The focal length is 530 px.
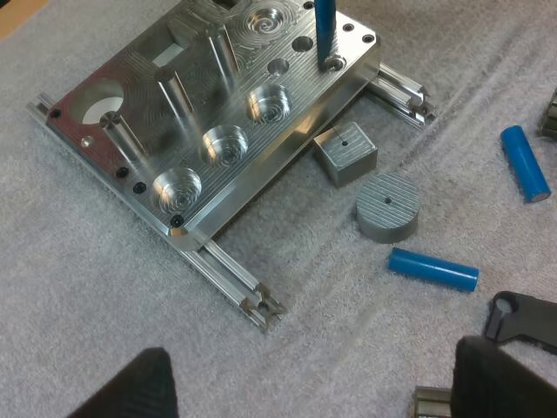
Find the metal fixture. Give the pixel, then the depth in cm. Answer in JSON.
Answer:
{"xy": [280, 138], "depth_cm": 42.3}

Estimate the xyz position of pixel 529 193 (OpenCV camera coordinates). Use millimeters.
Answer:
(189, -20, 420)

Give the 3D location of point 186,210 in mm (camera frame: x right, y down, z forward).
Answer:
(-78, -6, 404)

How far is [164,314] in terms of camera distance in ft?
1.41

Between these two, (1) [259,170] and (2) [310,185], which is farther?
(2) [310,185]

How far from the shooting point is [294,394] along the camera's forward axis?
38.7 cm

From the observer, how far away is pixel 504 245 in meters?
0.42

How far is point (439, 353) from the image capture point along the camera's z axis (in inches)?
15.19

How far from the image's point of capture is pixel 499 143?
0.46 m

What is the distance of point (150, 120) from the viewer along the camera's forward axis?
445 millimetres

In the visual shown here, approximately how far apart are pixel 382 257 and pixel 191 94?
210 millimetres

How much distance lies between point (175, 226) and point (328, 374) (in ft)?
0.52

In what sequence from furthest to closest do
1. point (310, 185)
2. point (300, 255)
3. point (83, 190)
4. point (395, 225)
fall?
point (83, 190) → point (310, 185) → point (300, 255) → point (395, 225)

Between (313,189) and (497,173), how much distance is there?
0.15m

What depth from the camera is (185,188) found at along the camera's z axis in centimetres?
41.3

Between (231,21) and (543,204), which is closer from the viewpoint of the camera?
(543,204)

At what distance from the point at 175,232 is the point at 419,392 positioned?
20.6 centimetres

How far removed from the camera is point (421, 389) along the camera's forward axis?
1.180ft
